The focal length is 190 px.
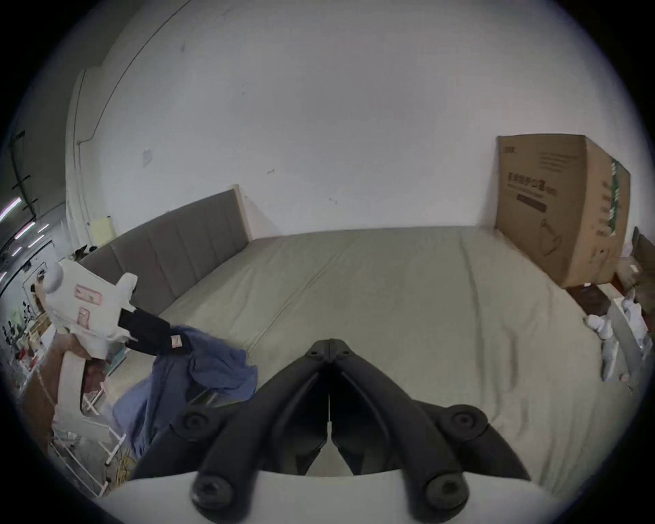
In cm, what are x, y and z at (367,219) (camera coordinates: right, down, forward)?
(21.2, -23.0, 100.2)

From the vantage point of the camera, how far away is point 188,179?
1.15m

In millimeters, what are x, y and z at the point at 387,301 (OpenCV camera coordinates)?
(155, 100, 481)

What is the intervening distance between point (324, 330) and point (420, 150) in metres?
0.89

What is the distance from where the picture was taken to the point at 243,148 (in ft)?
3.16

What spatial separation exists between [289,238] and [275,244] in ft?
0.28

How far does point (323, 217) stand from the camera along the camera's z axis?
1062mm

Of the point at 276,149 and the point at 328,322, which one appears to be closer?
the point at 328,322

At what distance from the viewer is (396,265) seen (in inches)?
24.76

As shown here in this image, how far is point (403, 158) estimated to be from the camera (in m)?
0.80

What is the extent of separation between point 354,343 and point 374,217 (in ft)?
2.47

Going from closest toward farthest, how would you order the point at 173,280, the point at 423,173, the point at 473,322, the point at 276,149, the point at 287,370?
the point at 287,370, the point at 473,322, the point at 173,280, the point at 423,173, the point at 276,149

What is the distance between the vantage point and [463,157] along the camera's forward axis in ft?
2.31

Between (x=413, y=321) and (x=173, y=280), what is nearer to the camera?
(x=413, y=321)

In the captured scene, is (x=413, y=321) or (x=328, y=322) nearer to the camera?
(x=413, y=321)

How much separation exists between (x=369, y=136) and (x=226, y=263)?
963mm

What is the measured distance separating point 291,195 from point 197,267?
0.63 m

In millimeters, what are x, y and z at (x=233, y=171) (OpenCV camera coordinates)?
(-589, -575, 1045)

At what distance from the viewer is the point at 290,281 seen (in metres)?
0.65

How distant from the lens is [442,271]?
0.54 meters

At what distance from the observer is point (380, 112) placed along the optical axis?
2.357ft

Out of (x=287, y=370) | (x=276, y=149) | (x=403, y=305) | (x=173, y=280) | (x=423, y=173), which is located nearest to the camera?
(x=287, y=370)

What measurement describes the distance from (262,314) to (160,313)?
508mm
